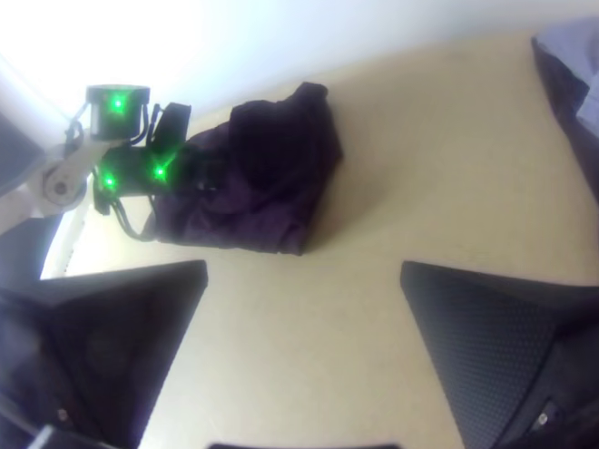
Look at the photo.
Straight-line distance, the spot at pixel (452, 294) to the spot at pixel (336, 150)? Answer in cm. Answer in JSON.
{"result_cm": 31.0}
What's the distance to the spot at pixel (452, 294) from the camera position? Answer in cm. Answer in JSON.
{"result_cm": 7.5}
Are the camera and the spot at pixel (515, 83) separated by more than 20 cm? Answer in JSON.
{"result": true}
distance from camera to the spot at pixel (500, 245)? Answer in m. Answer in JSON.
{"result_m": 0.221}
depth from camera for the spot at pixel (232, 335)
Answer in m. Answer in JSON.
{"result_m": 0.318}
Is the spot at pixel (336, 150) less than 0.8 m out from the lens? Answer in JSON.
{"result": true}
